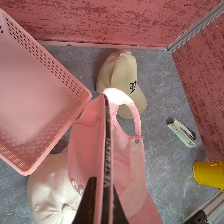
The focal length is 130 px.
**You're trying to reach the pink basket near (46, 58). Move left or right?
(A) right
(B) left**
(B)

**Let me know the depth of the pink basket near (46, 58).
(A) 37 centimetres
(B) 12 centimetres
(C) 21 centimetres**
(A)

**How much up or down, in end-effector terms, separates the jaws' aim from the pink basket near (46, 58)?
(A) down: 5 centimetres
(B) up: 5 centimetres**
(B)

